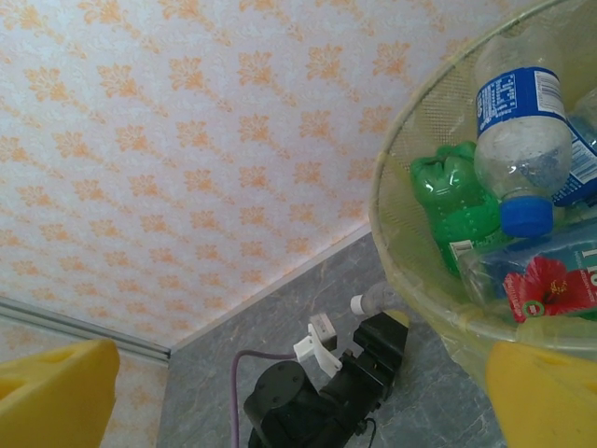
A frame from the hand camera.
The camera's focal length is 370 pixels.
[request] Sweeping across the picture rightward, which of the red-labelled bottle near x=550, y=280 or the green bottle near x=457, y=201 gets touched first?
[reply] the green bottle
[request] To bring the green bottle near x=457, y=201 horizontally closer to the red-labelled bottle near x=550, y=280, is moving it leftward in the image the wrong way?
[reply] yes
